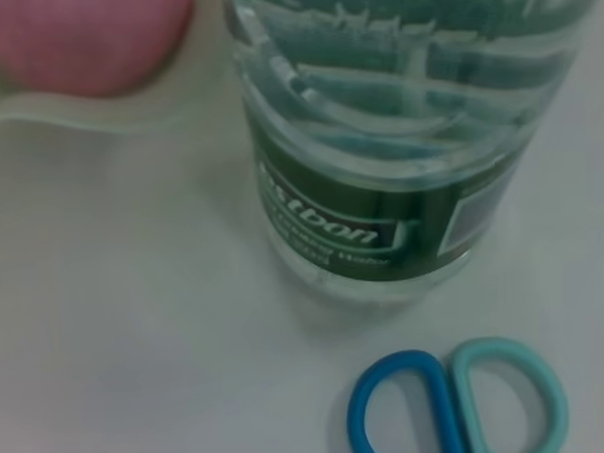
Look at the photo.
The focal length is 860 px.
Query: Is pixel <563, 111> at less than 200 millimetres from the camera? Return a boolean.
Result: False
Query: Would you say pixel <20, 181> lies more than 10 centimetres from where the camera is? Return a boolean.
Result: True
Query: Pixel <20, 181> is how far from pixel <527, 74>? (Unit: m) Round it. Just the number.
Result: 0.16
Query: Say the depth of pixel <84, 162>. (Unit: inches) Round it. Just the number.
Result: 10
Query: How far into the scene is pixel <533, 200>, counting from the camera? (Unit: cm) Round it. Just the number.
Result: 24
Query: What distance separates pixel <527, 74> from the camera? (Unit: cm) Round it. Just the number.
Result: 13
